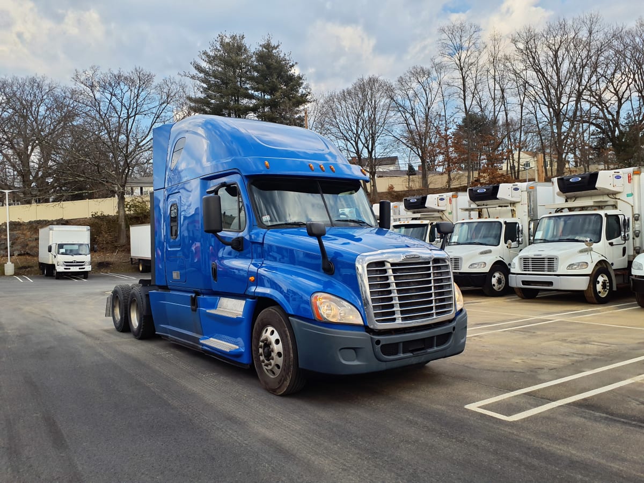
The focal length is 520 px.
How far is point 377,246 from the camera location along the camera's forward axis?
5.43 metres

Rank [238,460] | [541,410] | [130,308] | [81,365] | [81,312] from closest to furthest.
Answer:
1. [238,460]
2. [541,410]
3. [81,365]
4. [130,308]
5. [81,312]

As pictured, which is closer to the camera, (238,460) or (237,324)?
(238,460)

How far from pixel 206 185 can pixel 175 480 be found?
422 centimetres

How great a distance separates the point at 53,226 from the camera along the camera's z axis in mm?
33906

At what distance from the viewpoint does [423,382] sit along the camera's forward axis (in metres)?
6.08

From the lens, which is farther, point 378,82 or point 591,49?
point 378,82

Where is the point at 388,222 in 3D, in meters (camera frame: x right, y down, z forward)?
(0.96, -0.27, 7.46)

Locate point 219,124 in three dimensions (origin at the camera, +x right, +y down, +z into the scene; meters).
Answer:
(-1.38, -1.58, 7.05)

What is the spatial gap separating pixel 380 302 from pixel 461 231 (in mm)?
12579

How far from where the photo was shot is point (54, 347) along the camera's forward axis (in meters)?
8.97

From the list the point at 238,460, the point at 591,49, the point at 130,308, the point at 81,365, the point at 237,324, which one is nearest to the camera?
the point at 238,460

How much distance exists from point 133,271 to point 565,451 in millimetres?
38086

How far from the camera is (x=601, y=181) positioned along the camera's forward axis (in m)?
13.8

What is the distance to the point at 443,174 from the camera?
161 ft

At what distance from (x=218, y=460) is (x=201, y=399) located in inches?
66.5

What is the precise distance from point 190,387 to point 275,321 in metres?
1.48

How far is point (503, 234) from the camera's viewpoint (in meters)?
16.0

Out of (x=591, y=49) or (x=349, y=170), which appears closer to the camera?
(x=349, y=170)

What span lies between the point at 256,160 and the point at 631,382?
16.4 feet

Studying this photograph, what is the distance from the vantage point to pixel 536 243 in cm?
1458

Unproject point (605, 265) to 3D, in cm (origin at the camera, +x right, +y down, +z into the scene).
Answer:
(712, 61, 1312)

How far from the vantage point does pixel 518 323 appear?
1027cm
